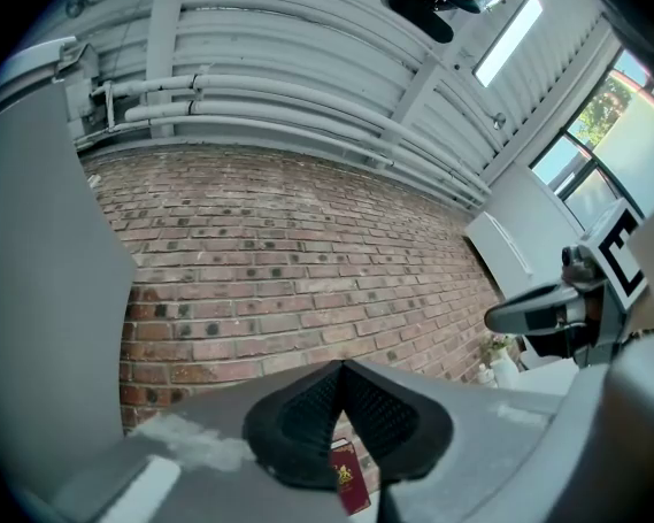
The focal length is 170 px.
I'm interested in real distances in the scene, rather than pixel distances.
[INFO] Euclidean distance the spot at (378,137) to the spot at (389,308): 134.0cm.
[INFO] which farther the spot at (323,114) vs the spot at (216,235): The spot at (323,114).
[INFO] the spot at (378,137) depth: 121.5cm.
[INFO] camera proximity the spot at (389,308) vs the spot at (327,131): The spot at (389,308).
[INFO] lens-to-spot at (347,321) distance: 55.6cm.
[INFO] the spot at (192,268) distance from lens: 48.4cm.
[INFO] dist the spot at (192,268) to the spot at (323,114): 123.6cm.
[INFO] distance the spot at (327,131) to the spot at (216,235): 103.7cm.
